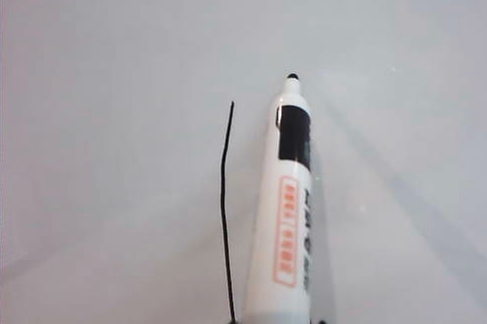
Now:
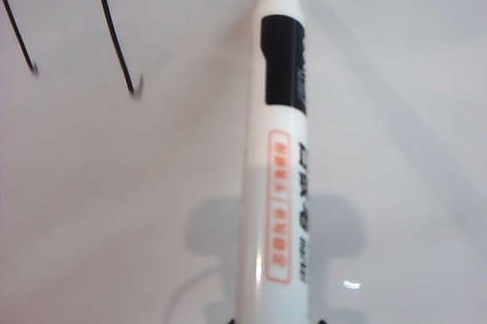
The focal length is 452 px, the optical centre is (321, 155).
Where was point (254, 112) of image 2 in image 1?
moved
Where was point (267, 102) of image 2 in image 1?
moved
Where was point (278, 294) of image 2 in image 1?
moved
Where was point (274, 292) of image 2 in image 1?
moved
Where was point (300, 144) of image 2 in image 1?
moved
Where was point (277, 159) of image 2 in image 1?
moved
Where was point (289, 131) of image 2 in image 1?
moved
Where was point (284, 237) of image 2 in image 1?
moved
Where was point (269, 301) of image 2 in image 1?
moved
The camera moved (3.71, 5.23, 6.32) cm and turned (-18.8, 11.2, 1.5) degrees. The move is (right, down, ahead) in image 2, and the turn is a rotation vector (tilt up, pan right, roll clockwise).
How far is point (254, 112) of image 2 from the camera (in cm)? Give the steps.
Same point in image 1: it moved, so can't triangulate
Depth by eye ~ 11.9 cm
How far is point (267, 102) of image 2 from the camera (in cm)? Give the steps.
Same point in image 1: it moved, so can't triangulate
Depth by eye ~ 12.0 cm
